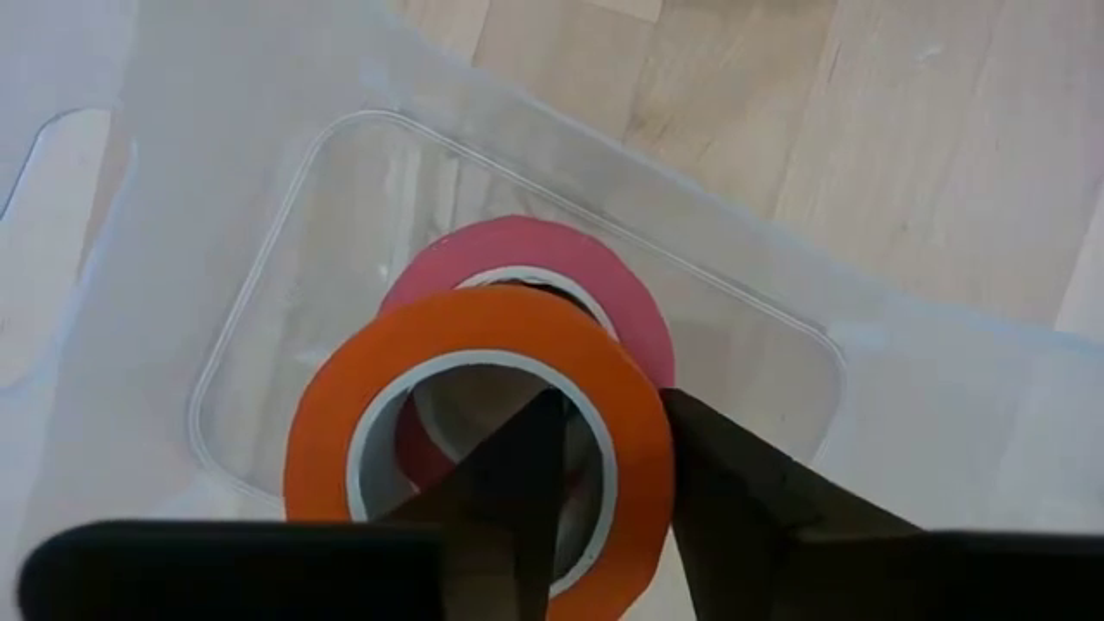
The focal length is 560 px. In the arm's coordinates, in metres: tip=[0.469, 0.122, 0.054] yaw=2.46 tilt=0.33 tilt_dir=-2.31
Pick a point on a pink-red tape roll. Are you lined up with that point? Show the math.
Pink-red tape roll: at (594, 275)
Where the gripper would land: (608, 413)
Error right in the picture ≈ -0.003 m
Error up in the picture ≈ 0.027 m
Picture right, in the arm's axes = (cos(yaw), sin(yaw)) = (cos(2.46), sin(2.46)) = (-0.777, 0.630)
Picture up, in the arm's axes = (-sin(yaw), cos(yaw)) = (-0.630, -0.777)
Move = error right * picture right + error up * picture up = -0.003 * (-0.777, 0.630) + 0.027 * (-0.630, -0.777) = (-0.015, -0.023) m
Goal = tip + move = (0.469, 0.122) + (-0.015, -0.023) = (0.454, 0.099) m
Distance to move = sqrt((-0.015)^2 + (-0.023)^2) = 0.027 m
Lined up (within 0.02 m)? 0.027 >= 0.02, so no
